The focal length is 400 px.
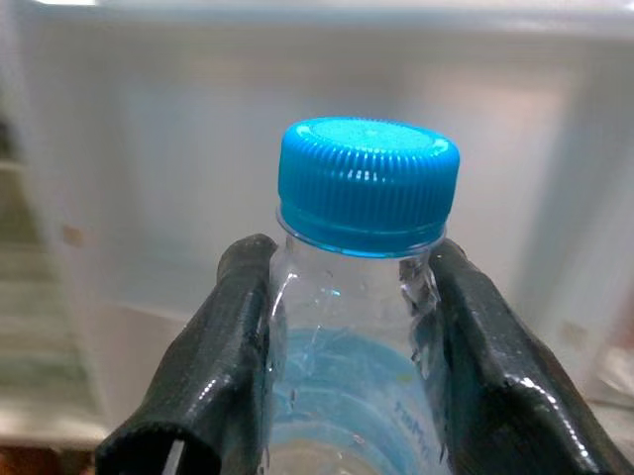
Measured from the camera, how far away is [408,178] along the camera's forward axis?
0.06 metres

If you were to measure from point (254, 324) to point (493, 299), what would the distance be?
0.04 metres

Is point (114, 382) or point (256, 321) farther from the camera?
point (114, 382)

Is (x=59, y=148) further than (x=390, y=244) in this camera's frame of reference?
Yes

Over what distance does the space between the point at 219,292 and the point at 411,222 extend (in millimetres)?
35

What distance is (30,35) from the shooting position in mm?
232

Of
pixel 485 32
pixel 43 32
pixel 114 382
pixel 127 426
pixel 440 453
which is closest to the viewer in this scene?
pixel 127 426

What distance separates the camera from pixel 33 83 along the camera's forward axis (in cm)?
24.6

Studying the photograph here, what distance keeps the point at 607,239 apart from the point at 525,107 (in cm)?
7.5

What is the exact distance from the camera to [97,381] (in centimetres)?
34.7

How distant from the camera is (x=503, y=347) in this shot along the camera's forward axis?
0.06m

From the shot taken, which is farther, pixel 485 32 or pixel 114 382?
pixel 114 382

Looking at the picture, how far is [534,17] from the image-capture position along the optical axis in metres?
0.16

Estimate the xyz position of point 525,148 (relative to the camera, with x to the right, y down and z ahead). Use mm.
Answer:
(112, -45, 212)

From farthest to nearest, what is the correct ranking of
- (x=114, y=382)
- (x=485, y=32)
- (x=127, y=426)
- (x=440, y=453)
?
1. (x=114, y=382)
2. (x=485, y=32)
3. (x=440, y=453)
4. (x=127, y=426)

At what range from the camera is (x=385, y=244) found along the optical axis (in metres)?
0.07

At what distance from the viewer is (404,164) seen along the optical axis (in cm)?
6.1

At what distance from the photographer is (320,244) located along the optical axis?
6.9 centimetres

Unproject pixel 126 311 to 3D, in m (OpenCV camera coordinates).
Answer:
(-0.155, 0.064, 0.328)

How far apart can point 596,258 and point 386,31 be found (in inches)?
5.89

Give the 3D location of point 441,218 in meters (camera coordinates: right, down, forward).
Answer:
(0.022, -0.003, 0.069)

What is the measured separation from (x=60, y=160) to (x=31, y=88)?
4.8 cm
